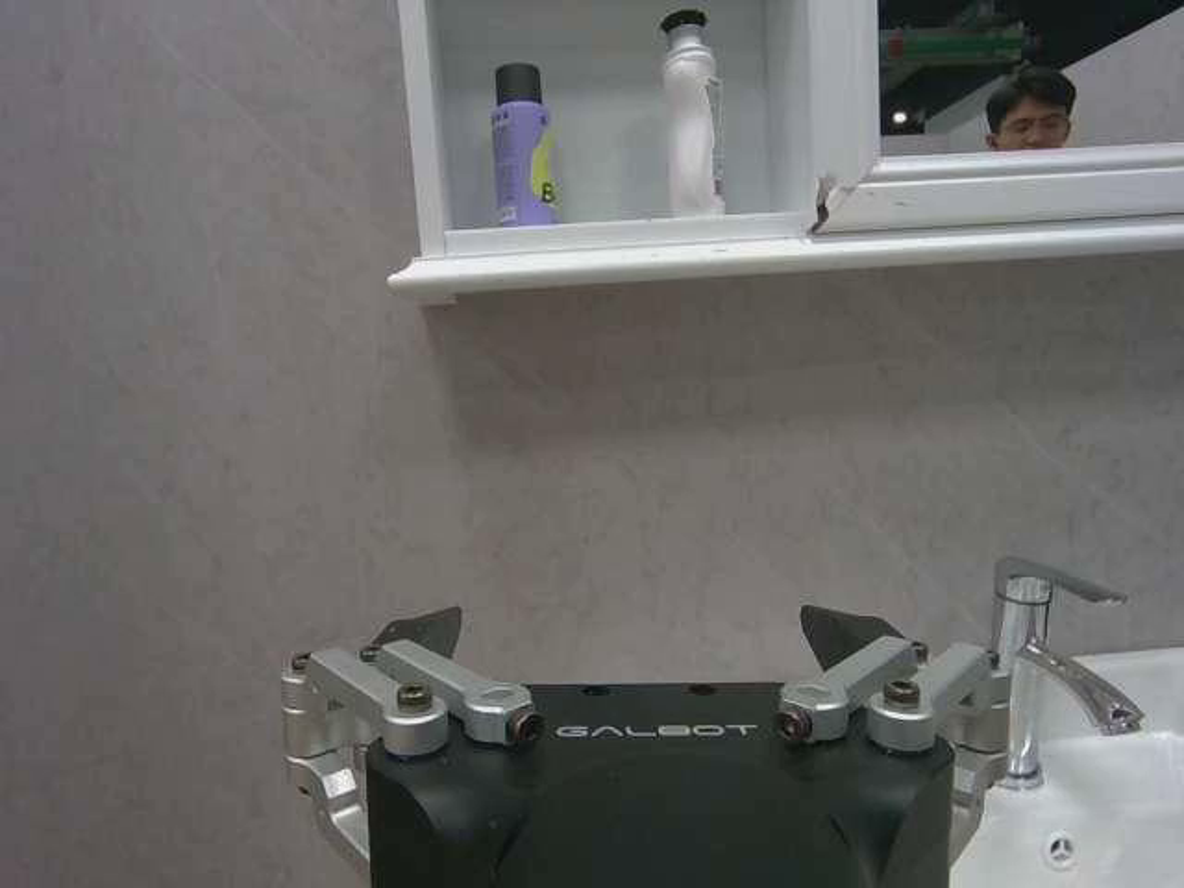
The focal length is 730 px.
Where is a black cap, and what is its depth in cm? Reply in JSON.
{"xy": [520, 82], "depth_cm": 51.7}
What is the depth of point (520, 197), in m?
0.521
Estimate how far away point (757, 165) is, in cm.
59.5
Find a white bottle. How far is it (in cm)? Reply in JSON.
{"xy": [689, 73], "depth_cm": 50.5}
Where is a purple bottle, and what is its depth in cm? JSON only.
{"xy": [524, 139], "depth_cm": 51.6}
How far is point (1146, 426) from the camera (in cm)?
65.2
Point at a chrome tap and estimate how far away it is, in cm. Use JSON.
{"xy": [1025, 583], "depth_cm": 56.5}
